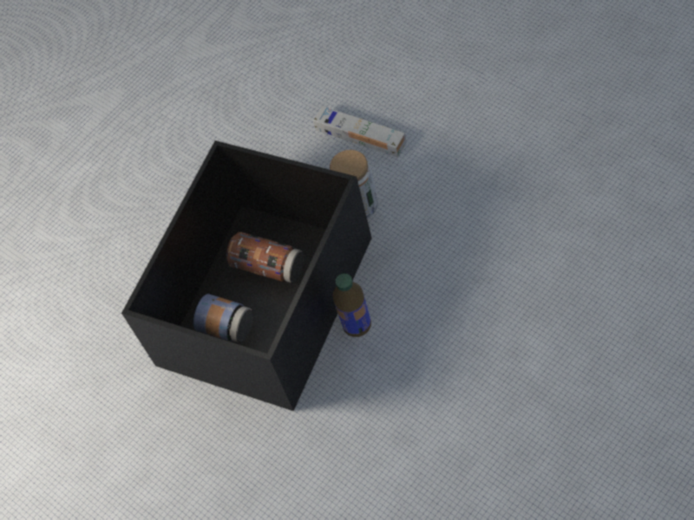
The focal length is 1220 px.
The distance separating the jar at pixel column 265, row 257 and the surface at column 259, row 358 is roughly 0.32 m.
Measured point to point, the bottle at pixel column 351, row 307 and the box at pixel column 360, row 131 are 0.47 m apart.
From the lens, the jar at pixel column 265, row 257 is about 2.39 m away.
The box at pixel column 360, row 131 sits deeper in the scene than the surface at column 474, row 518, by 0.43 m.
Judging by eye, the surface at column 396, row 390 is 2.28 m from the camera.
In this image, the depth of the bottle at pixel column 351, row 307 is roughly 2.25 m.
The distance from the camera to the surface at column 658, row 477 is 2.12 m.
